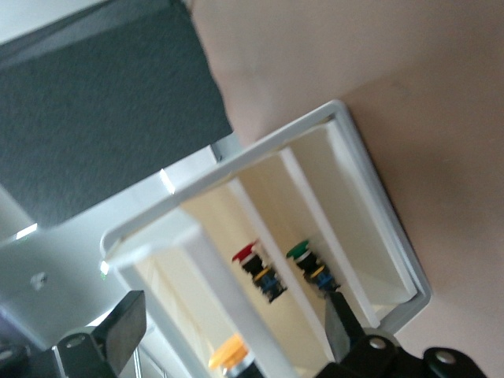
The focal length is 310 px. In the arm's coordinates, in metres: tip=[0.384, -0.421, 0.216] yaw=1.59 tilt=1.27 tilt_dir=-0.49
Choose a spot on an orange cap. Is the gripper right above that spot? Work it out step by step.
Orange cap: at (230, 351)
Spot straight below the gripper: (492, 129)
Gap right in the image: about 0.012 m (measured in the arm's xy plane; from this camera angle, the point appears left of the landing spot)
Gap up in the image: about -0.072 m
Image right, in the arm's axes = (cos(yaw), sin(yaw)) = (cos(1.59), sin(1.59)) = (-0.019, 1.000)
Image up, in the arm's axes = (-sin(yaw), cos(yaw)) = (-1.000, -0.019)
Move = gap right * image right + gap up * image up = 0.012 * (-0.019, 1.000) + (-0.072) * (-1.000, -0.019) = (0.072, 0.013) m
Goal = tip + move = (0.384, -0.421) + (0.072, 0.013) = (0.456, -0.408) m
Distance to move = sqrt(0.072^2 + 0.013^2) = 0.073 m
Lined up (within 0.02 m)? 0.073 >= 0.02, so no
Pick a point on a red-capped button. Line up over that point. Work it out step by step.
Red-capped button: at (256, 261)
Spot straight below the gripper: (492, 129)
Gap right in the image: about -0.070 m
Gap up in the image: about -0.227 m
Image right, in the arm's axes = (cos(yaw), sin(yaw)) = (cos(1.59), sin(1.59)) = (-0.019, 1.000)
Image up, in the arm's axes = (-sin(yaw), cos(yaw)) = (-1.000, -0.019)
Move = gap right * image right + gap up * image up = -0.070 * (-0.019, 1.000) + (-0.227) * (-1.000, -0.019) = (0.228, -0.066) m
Goal = tip + move = (0.384, -0.421) + (0.228, -0.066) = (0.612, -0.487) m
Distance to move = sqrt(0.228^2 + (-0.066)^2) = 0.237 m
Lined up before the move (within 0.02 m)? 0.237 >= 0.02, so no
